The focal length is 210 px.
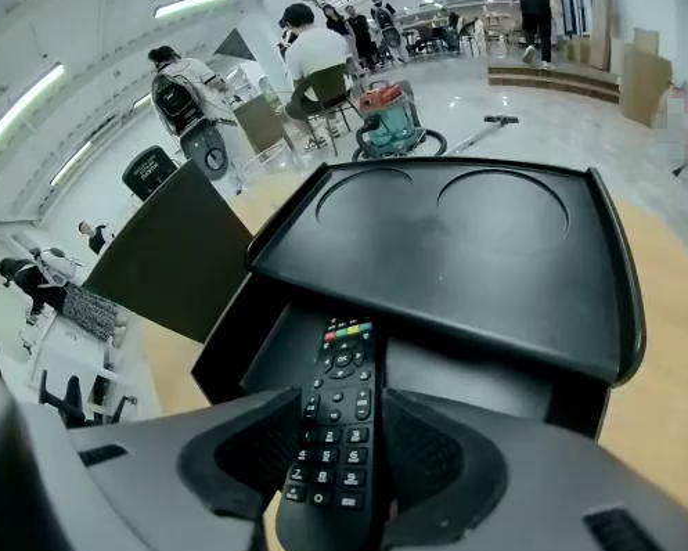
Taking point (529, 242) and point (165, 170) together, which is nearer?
point (529, 242)

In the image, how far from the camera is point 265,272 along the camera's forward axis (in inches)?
6.16

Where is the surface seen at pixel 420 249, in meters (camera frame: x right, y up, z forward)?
(0.043, 0.015, 0.115)

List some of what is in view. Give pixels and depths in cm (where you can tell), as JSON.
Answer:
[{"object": "black storage box", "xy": [460, 255], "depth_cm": 10.3}, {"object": "black remote control", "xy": [337, 442]}]

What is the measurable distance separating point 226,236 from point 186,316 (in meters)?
0.107

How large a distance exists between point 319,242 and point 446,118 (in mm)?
2010

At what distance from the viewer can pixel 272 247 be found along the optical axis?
6.67 inches

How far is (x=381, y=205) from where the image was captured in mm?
150

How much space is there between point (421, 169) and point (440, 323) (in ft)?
0.424

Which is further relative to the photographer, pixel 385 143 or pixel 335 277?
pixel 385 143

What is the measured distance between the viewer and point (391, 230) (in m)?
0.132

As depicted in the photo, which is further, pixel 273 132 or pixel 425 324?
pixel 273 132

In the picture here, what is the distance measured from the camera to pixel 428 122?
1.462 meters

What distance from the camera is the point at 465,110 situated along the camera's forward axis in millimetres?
1429

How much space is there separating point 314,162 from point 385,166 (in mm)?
1849

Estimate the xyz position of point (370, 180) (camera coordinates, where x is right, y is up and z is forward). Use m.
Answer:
(0.023, 0.083, 0.175)

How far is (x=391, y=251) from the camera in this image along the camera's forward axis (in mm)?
122

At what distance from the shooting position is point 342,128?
2.120 m
